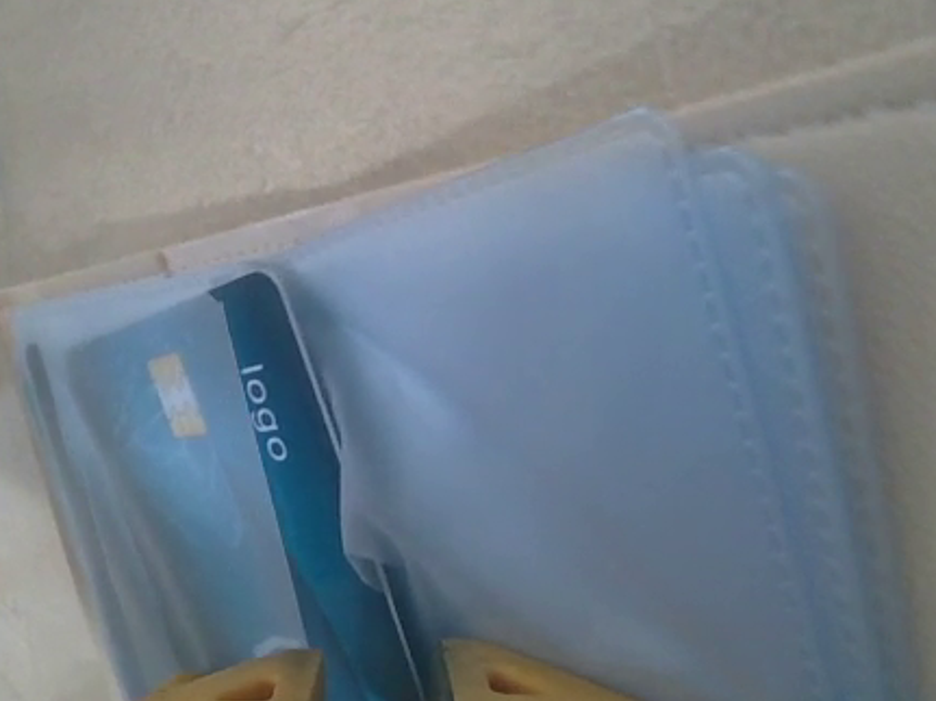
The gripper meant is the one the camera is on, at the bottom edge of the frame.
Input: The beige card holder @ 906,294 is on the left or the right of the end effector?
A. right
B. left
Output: A
